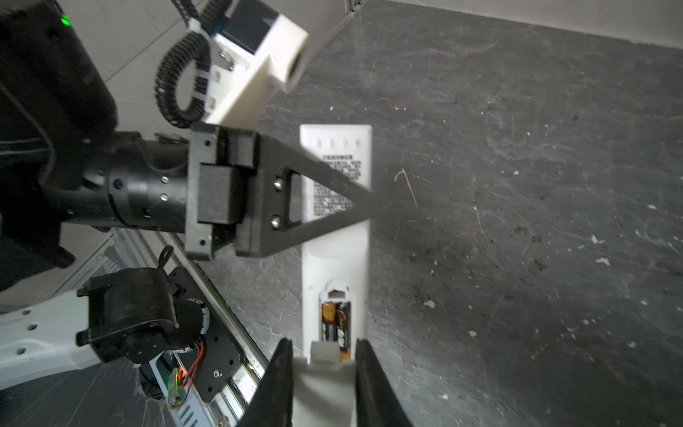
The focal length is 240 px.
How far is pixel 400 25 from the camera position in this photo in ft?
1.763

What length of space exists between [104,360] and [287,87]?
31.2cm

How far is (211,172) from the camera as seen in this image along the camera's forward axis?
0.116 meters

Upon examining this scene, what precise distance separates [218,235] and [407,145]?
1.177 feet

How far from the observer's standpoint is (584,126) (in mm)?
341

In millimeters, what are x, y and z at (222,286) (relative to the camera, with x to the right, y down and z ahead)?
(-170, 110, 390)

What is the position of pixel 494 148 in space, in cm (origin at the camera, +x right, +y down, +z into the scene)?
(25.6, -9.4, 36.3)

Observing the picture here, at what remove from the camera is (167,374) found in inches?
13.80

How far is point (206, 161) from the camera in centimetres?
11.6

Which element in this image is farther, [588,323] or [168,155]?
[588,323]

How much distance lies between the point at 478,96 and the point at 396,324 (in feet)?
1.241

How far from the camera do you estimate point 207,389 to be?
32.3cm

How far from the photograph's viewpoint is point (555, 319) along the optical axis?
0.265 m

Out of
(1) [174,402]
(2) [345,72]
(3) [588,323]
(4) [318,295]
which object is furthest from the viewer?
(2) [345,72]

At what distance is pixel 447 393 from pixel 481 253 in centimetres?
16.0

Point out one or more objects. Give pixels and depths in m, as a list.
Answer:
- small white cover (321, 384): 0.072 m

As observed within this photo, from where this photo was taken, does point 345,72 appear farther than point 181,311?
Yes

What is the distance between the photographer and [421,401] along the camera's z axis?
0.871ft
